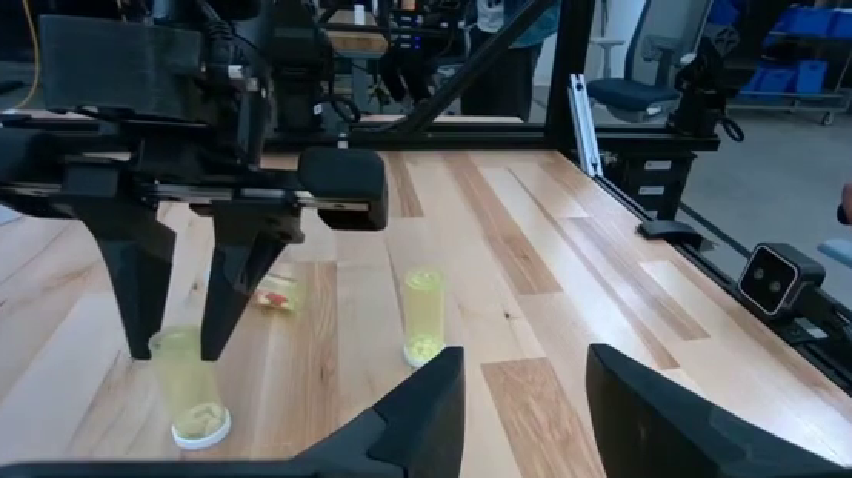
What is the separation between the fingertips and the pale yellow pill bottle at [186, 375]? Measured from the fingertips, the pale yellow pill bottle at [186, 375] is 8 in away.
